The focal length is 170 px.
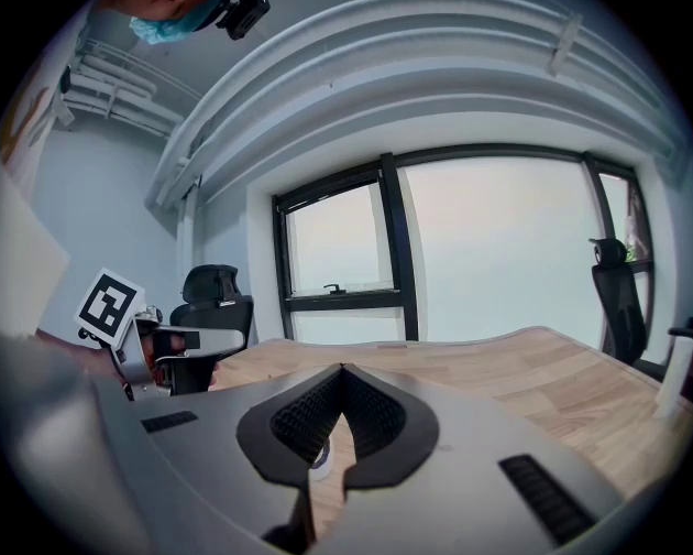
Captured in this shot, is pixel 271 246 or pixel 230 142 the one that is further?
pixel 271 246

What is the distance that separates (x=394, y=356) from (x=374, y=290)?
1.663ft

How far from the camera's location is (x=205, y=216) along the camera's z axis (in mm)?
1234

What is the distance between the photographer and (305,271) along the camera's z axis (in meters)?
1.202

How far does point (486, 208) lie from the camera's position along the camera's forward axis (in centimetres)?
75.4

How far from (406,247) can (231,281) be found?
94.7cm

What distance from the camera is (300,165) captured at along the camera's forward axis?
91.0 cm

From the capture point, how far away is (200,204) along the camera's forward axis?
120.6 centimetres

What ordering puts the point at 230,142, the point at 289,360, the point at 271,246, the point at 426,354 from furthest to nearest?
the point at 271,246 → the point at 230,142 → the point at 289,360 → the point at 426,354

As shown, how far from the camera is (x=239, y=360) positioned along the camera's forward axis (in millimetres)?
586

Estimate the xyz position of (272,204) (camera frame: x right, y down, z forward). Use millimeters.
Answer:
(-585, -577, 1190)

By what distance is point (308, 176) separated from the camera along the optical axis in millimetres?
1045

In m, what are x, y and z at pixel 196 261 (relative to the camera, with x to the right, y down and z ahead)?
(-1.394, -0.150, 1.240)

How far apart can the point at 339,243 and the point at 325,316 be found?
50.8cm

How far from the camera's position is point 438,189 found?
0.857 m

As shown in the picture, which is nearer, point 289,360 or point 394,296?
point 289,360

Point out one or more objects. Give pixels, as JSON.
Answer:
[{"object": "cup", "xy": [318, 453]}]

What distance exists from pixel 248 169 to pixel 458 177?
143.9 cm
